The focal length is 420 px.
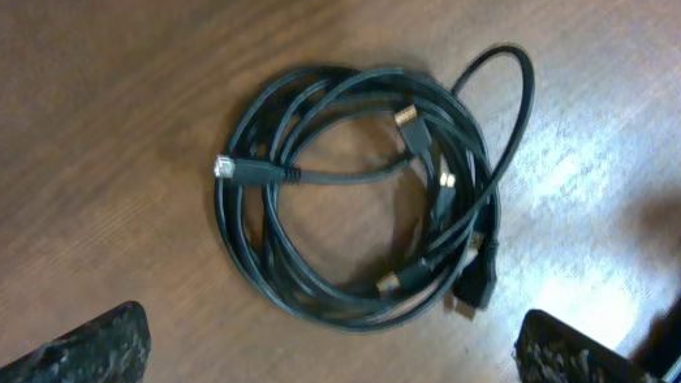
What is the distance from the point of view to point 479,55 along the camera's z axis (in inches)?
11.05

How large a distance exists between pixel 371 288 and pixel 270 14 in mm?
173

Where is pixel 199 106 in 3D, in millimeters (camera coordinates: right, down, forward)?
(-78, -47, 233)

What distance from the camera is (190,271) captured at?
231 mm

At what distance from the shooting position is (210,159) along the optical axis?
9.23 inches

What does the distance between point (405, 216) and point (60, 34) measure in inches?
8.47

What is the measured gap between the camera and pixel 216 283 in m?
0.234

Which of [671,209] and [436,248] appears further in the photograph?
[671,209]

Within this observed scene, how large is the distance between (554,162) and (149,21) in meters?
0.274

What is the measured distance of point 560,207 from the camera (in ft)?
0.973

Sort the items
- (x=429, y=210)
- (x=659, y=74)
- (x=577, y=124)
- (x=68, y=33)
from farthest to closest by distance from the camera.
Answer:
(x=659, y=74), (x=577, y=124), (x=429, y=210), (x=68, y=33)

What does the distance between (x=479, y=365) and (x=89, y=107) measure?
0.915 ft

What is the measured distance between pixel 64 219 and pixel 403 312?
0.195 meters

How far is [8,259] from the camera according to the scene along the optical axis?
0.208 m

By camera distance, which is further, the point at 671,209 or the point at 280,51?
the point at 671,209

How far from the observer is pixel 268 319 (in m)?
0.242

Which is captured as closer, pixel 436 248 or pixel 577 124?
pixel 436 248

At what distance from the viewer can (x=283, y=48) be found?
9.67 inches

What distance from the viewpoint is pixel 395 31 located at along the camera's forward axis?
0.868ft

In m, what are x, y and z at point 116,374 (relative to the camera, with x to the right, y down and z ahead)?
(-0.043, 0.035, 0.082)

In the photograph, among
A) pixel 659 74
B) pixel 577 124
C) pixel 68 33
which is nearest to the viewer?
pixel 68 33

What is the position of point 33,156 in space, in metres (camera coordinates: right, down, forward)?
(-0.155, -0.017, 0.212)

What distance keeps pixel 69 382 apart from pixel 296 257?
0.543ft
